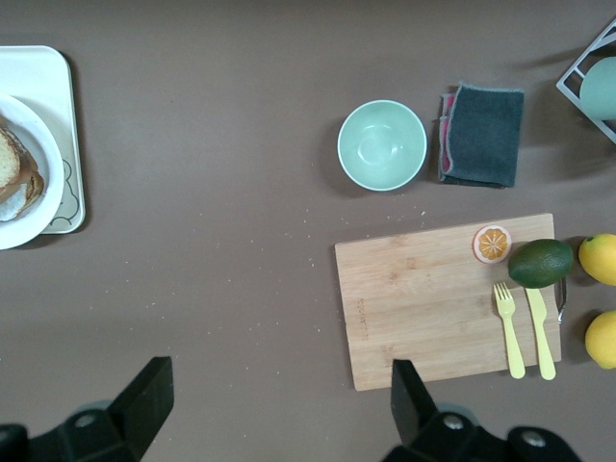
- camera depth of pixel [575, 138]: 21.9 in
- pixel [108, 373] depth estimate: 23.6 in
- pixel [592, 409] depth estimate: 24.0 in
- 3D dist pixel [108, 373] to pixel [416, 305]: 19.9 in
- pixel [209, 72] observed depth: 21.4 in
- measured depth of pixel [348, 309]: 22.6 in
